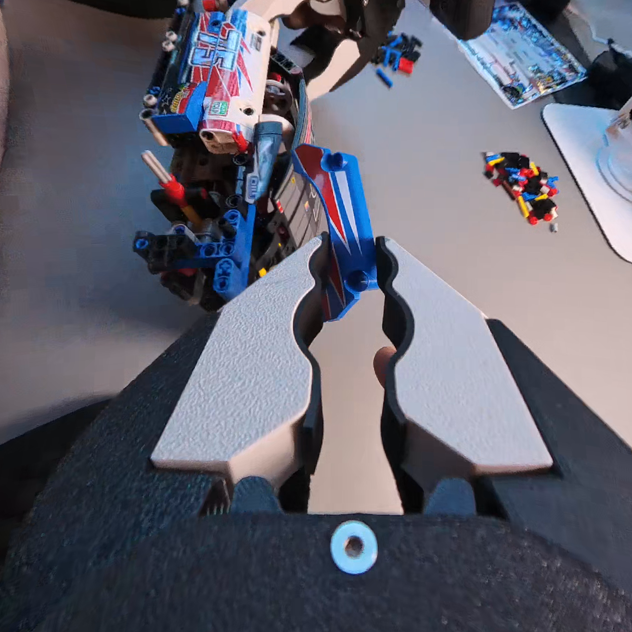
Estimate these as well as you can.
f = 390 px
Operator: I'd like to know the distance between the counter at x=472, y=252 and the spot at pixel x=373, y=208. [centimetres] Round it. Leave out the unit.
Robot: 10
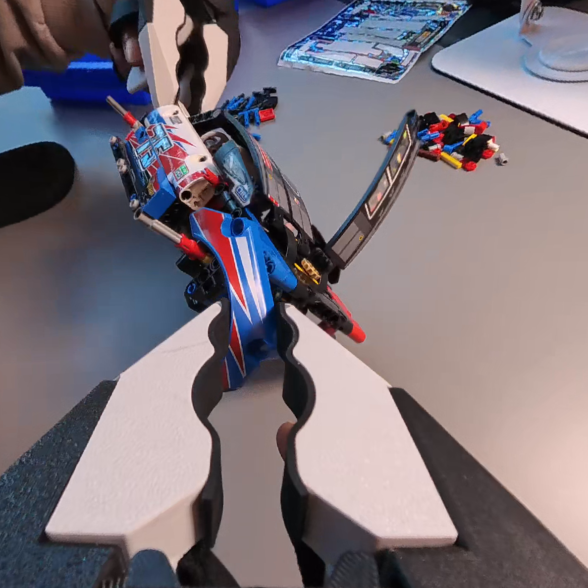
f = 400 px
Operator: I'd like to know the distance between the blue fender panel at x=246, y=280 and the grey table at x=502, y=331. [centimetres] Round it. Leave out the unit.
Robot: 19
